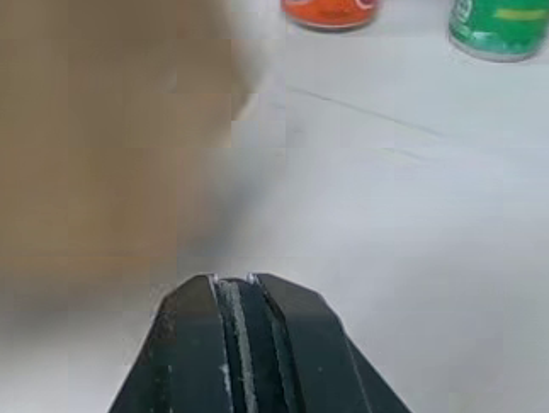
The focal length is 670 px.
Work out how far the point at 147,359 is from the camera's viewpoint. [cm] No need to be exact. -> 7 cm.
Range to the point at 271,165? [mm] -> 332 mm.
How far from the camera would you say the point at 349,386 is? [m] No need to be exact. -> 0.07 m.
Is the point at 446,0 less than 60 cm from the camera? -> Yes.
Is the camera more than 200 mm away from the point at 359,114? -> Yes.
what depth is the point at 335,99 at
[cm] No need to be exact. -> 37 cm.
